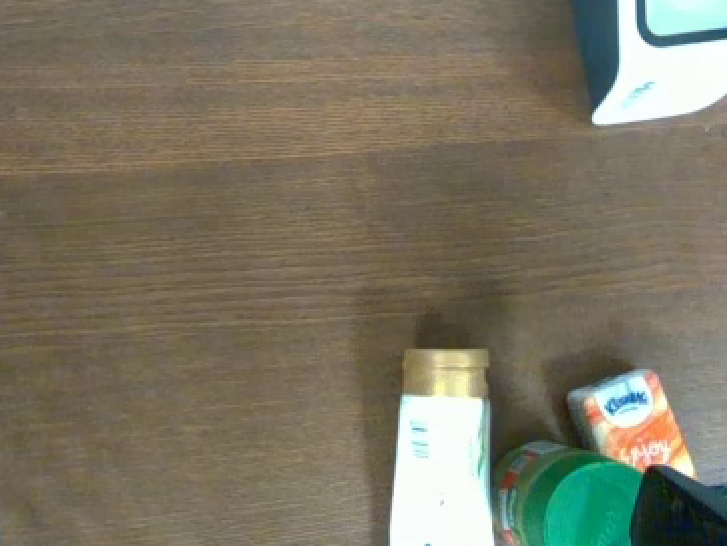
1. What depth would a depth sensor at the camera report for the spot at column 206, row 317?
38.6 centimeters
2. Distance of the spot at column 510, row 335 from the lens?
41.1 centimeters
3. Find the distance between the spot at column 128, row 106 and the camera.
39.8 centimeters
4. the camera and the spot at column 612, row 321 less than 78 centimeters apart? Yes or no?
Yes
5. Measure the spot at column 510, row 335 to the spot at column 128, row 106, straight line.
28.0 centimeters
6. How far is the spot at column 106, row 272 from me, looking through this camera?
38.2 centimeters
7. Checking: how far is the spot at column 467, row 4 from my camera right now?
44.0 centimeters
